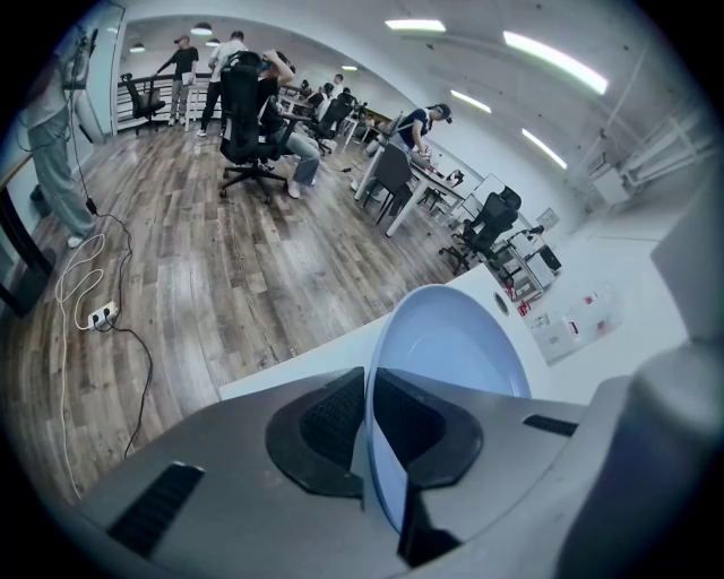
| measured depth of pixel (334, 183) | 204 centimeters |
| nearest pick (pixel (377, 302), pixel (407, 434)) | pixel (407, 434) |
| sensor-to-pixel (330, 137) distance | 234 centimeters |
| pixel (370, 201) distance from lens | 218 centimeters |
| pixel (330, 137) / pixel (415, 207) distance | 199 centimeters |
| pixel (457, 155) vs pixel (415, 207) farther | pixel (457, 155) |
